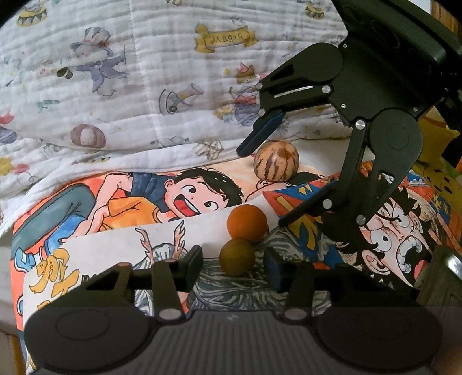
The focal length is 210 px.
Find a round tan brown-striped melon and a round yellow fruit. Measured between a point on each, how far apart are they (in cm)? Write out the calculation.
Round tan brown-striped melon: at (276, 161), depth: about 22.0 cm
Round yellow fruit: at (236, 258), depth: about 14.7 cm
Offset in the image plane: about 9.3 cm
Depth offset = 22.0 - 14.7 = 7.3 cm
Total distance = sqrt(offset in the image plane^2 + depth offset^2) = sqrt(9.3^2 + 7.3^2) = 11.8 cm
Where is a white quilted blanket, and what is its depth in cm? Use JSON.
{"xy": [130, 85], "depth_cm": 16.4}
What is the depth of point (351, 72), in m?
0.123
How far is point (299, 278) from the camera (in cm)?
8.7
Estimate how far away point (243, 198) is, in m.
0.223
